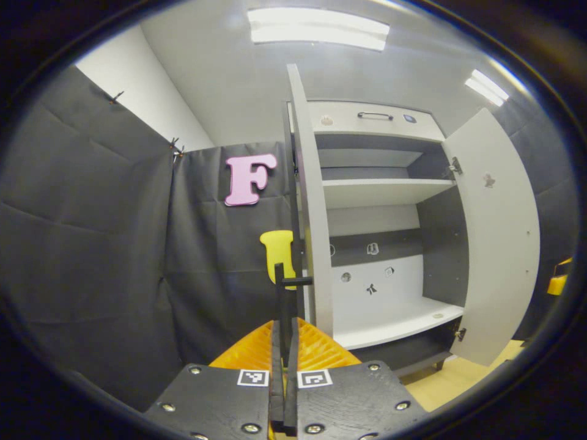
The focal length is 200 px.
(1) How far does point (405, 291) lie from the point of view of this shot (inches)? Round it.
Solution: 24
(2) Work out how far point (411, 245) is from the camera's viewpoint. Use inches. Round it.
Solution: 25
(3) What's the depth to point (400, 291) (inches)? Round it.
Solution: 24
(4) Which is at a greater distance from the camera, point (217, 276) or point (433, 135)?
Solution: point (217, 276)
